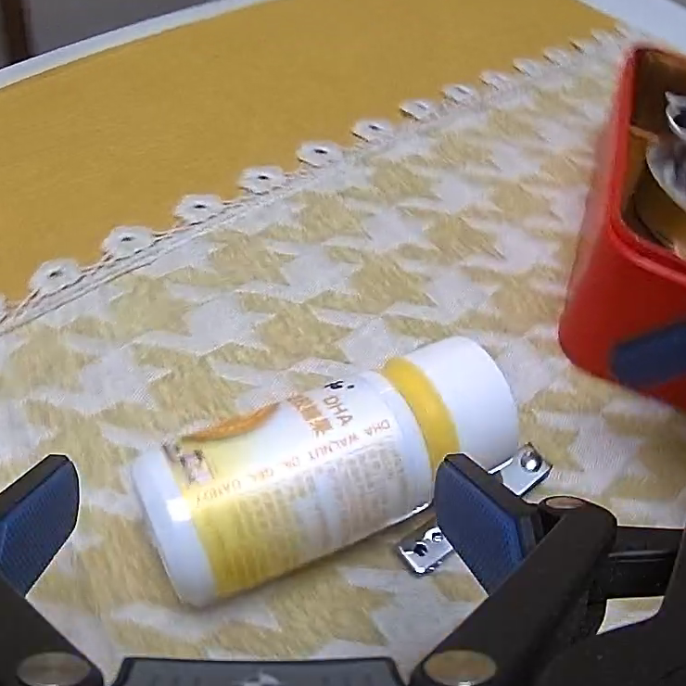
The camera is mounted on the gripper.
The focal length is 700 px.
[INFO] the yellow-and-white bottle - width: 0.043 m
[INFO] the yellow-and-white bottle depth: 0.166 m
